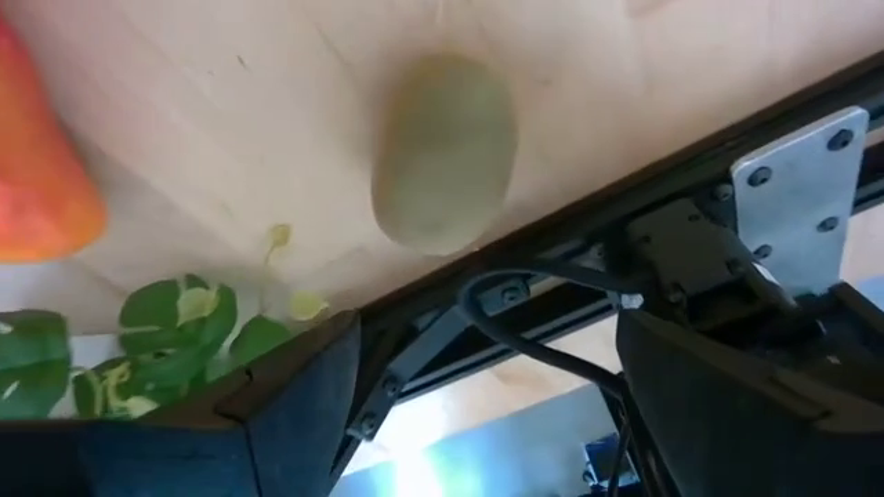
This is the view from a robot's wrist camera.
Looking at the pale round fruit at <444, 167> and the long red-orange fruit at <53, 218>, the one closer to the robot's fingers is the pale round fruit.
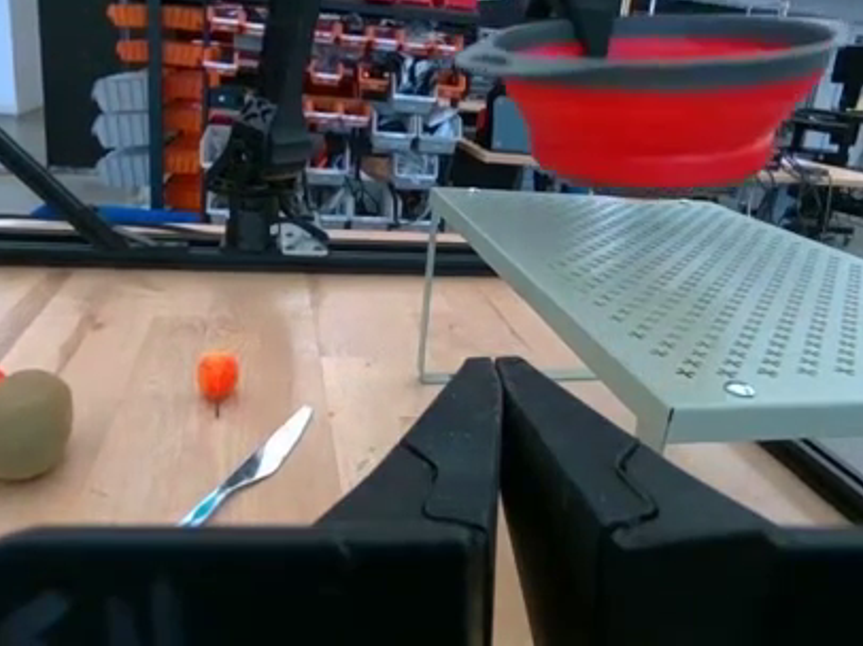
Looking at the olive-brown oval fruit at <22, 423> and the red bowl at <660, 115>, the one closer to the robot's fingers is the red bowl.
